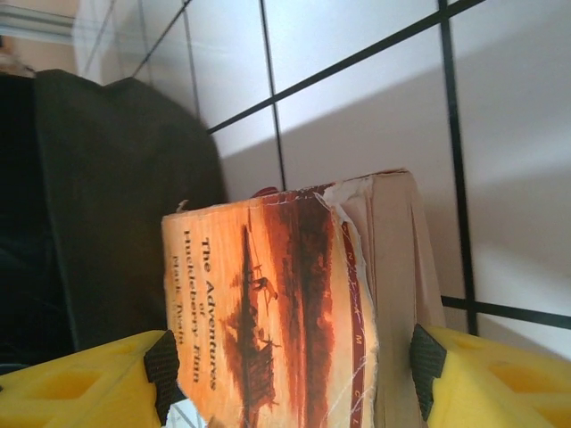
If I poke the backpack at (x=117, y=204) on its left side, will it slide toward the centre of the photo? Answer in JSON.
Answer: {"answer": "yes"}
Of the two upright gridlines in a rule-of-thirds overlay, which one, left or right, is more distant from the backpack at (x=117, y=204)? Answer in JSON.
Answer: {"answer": "right"}
